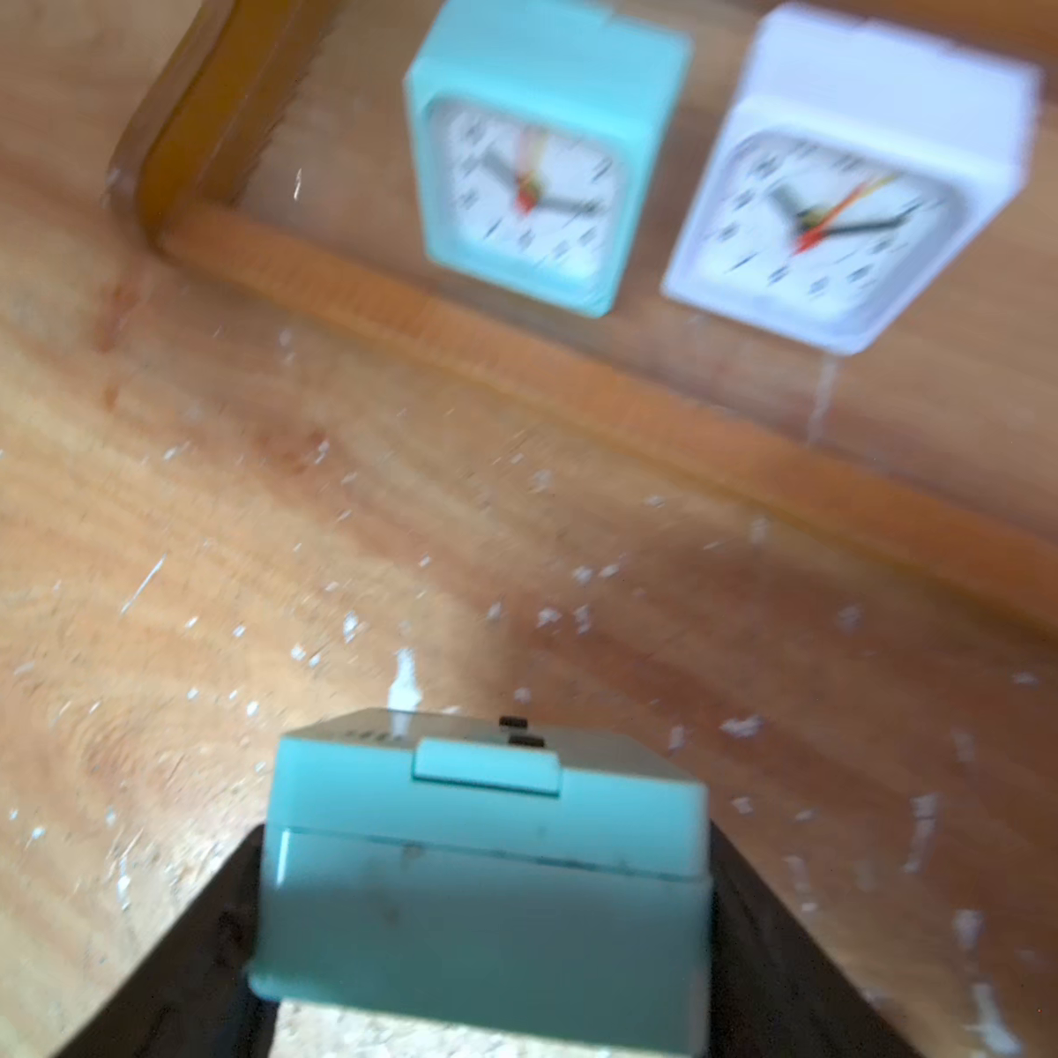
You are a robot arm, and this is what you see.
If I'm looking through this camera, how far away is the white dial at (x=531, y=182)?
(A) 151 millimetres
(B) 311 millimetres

A

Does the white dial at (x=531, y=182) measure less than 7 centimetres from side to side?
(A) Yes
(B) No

A

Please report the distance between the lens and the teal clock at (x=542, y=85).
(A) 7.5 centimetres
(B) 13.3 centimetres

B

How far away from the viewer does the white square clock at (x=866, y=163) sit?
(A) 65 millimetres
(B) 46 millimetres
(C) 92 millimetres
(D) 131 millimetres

D

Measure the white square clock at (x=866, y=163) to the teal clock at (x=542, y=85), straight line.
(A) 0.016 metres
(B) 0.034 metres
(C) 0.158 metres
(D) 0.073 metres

D

